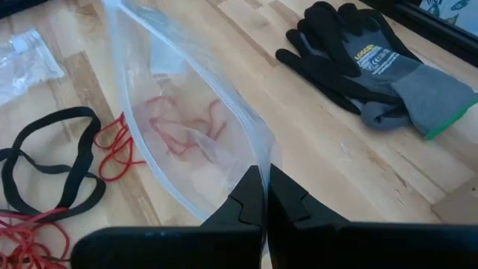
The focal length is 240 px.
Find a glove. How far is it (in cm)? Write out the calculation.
Pixel: (362, 71)
Endpoints: (304, 19), (448, 125)
Size in pixels = sqrt((448 - 304)^2 + (125 - 19)^2) = 179 px
Real size: about 21.0 cm
Distance from the camera = focal length * real size / size in pixels = 240 * 21.0 / 179 = 28.2 cm
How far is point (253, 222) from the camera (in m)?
0.059
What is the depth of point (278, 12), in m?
0.382
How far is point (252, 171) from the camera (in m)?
0.093
